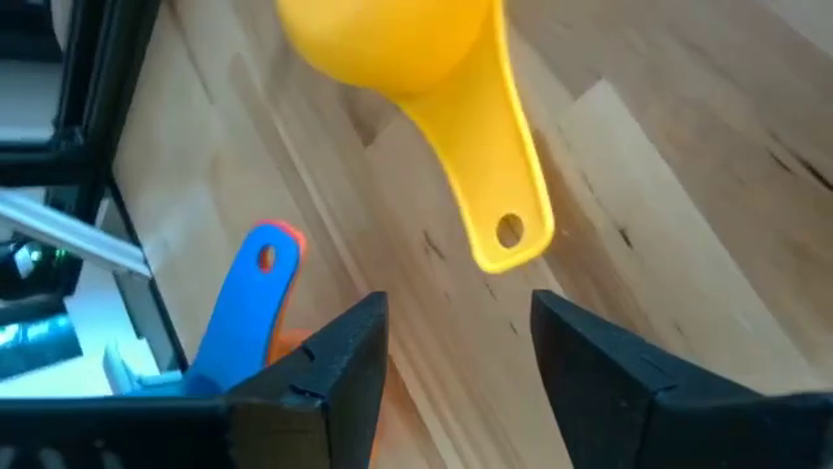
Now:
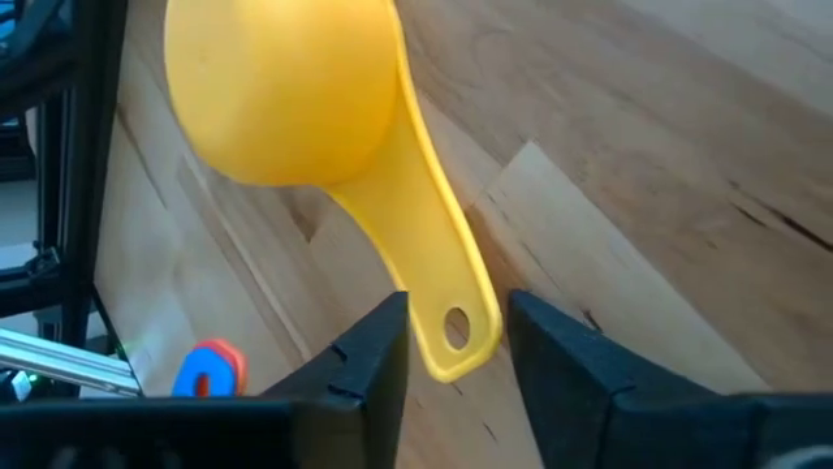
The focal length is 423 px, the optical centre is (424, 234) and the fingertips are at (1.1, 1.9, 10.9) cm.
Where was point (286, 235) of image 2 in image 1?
[343, 139]
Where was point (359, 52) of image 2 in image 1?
out of view
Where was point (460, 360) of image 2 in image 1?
[508, 256]
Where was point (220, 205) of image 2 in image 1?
[275, 104]
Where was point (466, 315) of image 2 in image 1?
[521, 219]
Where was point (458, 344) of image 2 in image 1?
[509, 243]
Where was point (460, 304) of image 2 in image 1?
[516, 210]
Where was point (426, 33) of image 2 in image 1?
out of view
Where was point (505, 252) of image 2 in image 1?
[561, 173]
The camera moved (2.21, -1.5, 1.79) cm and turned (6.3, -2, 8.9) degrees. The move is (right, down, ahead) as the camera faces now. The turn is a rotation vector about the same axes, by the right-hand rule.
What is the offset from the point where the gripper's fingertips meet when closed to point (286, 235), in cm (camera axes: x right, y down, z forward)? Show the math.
Same point in image 1: (343, 139)
Lens distortion: small
With the camera's turn undone = (343, 139) rotated by (-6.3, 2, -8.9) degrees = (350, 199)
Disparity in x = 350 - 286 = 64 px
Pixels from centre = 350 - 424 = -74 px
Depth = (focal length * move right - pixels from centre * move ahead) / disparity = (423 * 2.21 - (-74) * 1.79) / 64 = (934.83 - (-132.46)) / 64 = 1067.29 / 64 = 16.7 cm
Right of the camera = (x - centre x) * depth / focal length = (286 - 424) * 16.7 / 423 = -5.4 cm
Down from the camera = (y - centre y) * depth / focal length = (235 - 234) * 16.7 / 423 = 0.0 cm
Offset = (right, down, depth) - fingertips = (-5.4, 0.0, 16.7) - (1.1, 1.9, 10.9) = (-6.5, -1.9, 5.8) cm
Between the fingers? no
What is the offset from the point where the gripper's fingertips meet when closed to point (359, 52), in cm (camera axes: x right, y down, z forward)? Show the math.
Same point in image 1: out of view, so can't triangulate
Depth ~ 10.3 cm
Right of the camera = (x - centre x) * depth / focal length = (359 - 424) * 10.3 / 423 = -1.6 cm
Down from the camera = (y - centre y) * depth / focal length = (52 - 234) * 10.3 / 423 = -4.4 cm
Offset = (right, down, depth) - fingertips = (-1.6, -4.4, 10.3) - (1.1, 1.9, 10.9) = (-2.7, -6.3, -0.6) cm
Between the fingers? no
